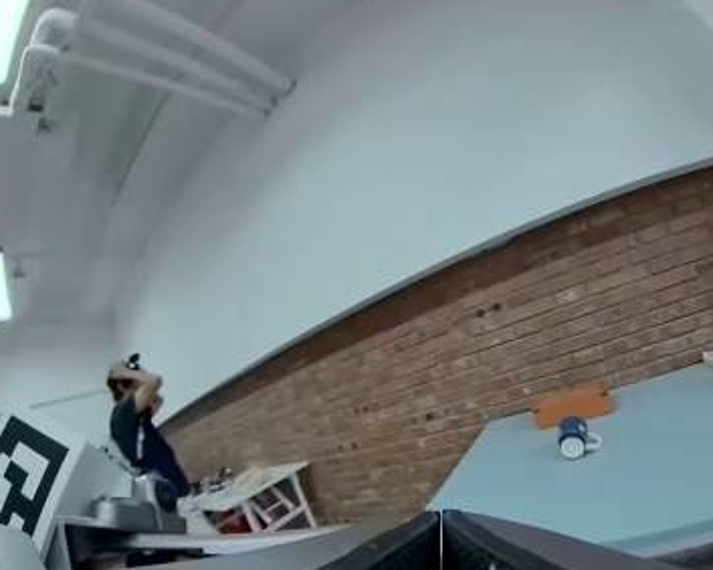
Prompt: Which one is deeper in the image, the spot at pixel 285,338 or the spot at pixel 411,294?
Response: spot at pixel 285,338

Prompt: Which one is deeper in the image, the spot at pixel 623,271 or the spot at pixel 334,241?
Response: spot at pixel 334,241

Prompt: Which one is deeper in the image, the spot at pixel 580,237 or the spot at pixel 443,459?
Response: spot at pixel 443,459

Prompt: The spot at pixel 443,459 and the spot at pixel 285,338: distance in meters? Digits only.
Response: 0.99

Prompt: What distance separates the spot at pixel 398,312 from the camera in meters? Digits only.
Response: 1.35

